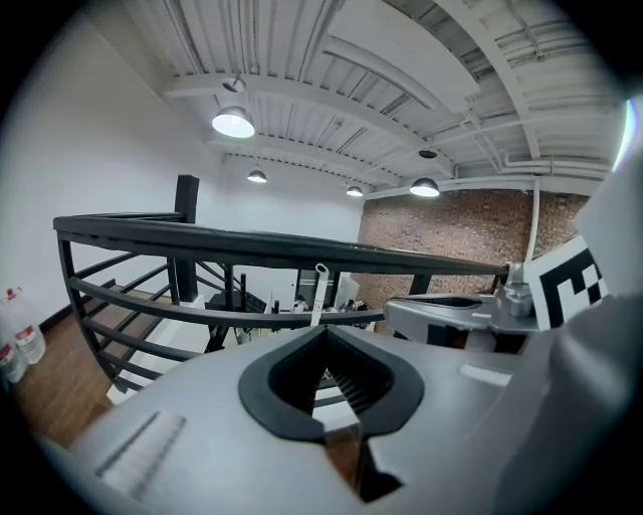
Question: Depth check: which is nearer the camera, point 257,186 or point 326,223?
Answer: point 257,186

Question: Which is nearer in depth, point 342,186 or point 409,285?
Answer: point 409,285

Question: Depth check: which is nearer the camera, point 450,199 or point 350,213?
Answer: point 450,199

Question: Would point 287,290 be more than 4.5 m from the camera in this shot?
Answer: yes

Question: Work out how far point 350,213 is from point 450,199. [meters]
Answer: 3.82 m

